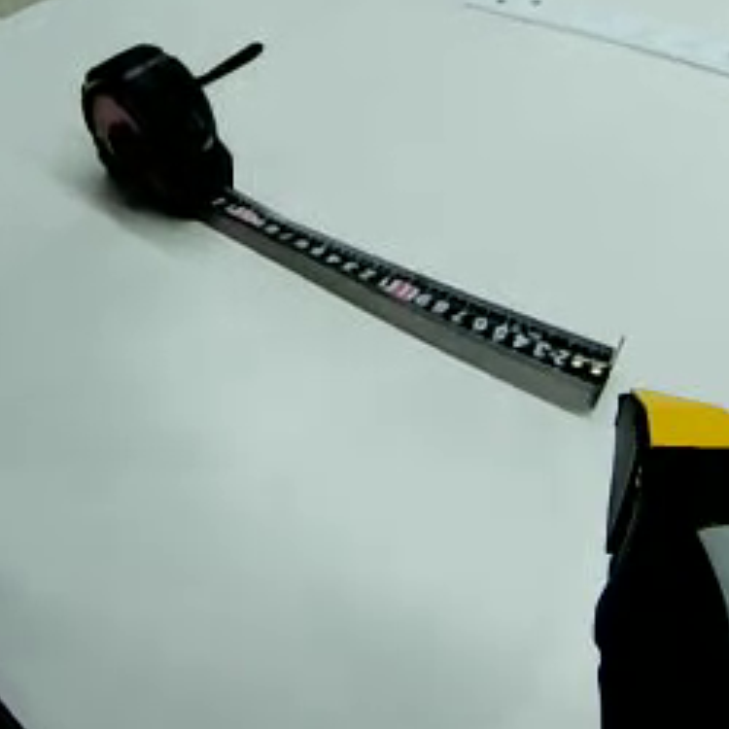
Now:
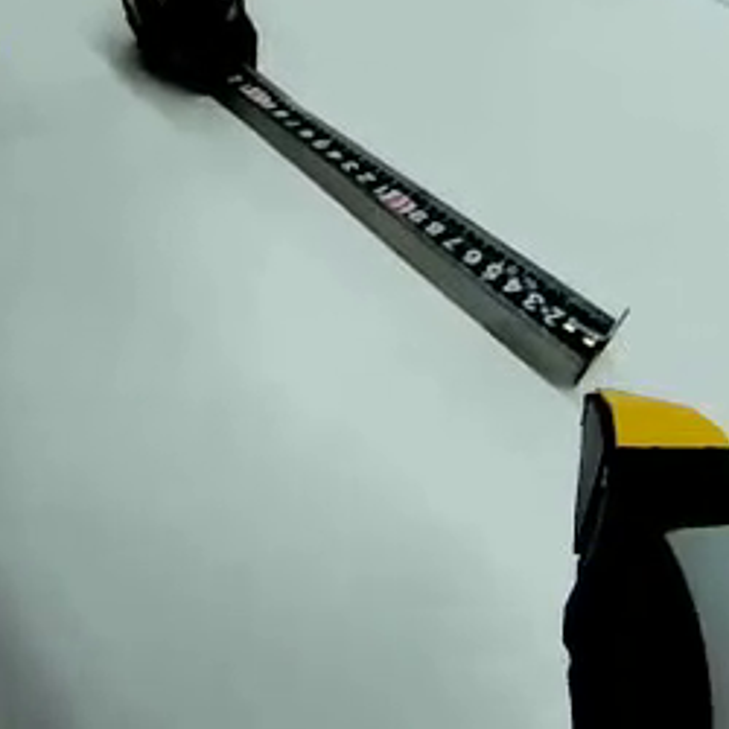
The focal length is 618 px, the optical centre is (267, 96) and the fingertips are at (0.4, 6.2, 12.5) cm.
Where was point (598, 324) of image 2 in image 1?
[600, 355]
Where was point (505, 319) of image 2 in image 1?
[518, 369]
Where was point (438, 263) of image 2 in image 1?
[449, 335]
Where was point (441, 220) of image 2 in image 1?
[444, 298]
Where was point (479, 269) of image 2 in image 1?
[489, 333]
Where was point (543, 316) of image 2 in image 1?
[553, 359]
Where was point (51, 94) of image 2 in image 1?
[37, 239]
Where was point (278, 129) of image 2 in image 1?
[272, 243]
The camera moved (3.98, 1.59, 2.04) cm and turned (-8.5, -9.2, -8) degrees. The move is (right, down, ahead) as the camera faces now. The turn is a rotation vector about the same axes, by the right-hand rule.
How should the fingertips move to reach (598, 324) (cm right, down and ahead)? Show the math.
Same point in image 1: (600, 355)
Lens distortion: too large to triangulate
Depth by eye ≈ 18.2 cm
Right of the camera ≈ 11.5 cm
Down from the camera ≈ 7.9 cm
Offset = (right, down, depth) - fingertips = (11.5, 7.9, 18.2) - (0.4, 6.2, 12.5) = (11.1, 1.7, 5.7) cm
If I closed now, would that point be between the fingertips? no
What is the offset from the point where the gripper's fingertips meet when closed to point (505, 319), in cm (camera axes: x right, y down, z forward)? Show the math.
Same point in image 1: (518, 369)
Lens distortion: too large to triangulate
Depth by eye ≈ 19.8 cm
Right of the camera ≈ 8.5 cm
Down from the camera ≈ 7.9 cm
Offset = (right, down, depth) - fingertips = (8.5, 7.9, 19.8) - (0.4, 6.2, 12.5) = (8.1, 1.7, 7.3) cm
If I closed now, would that point be between the fingertips? no
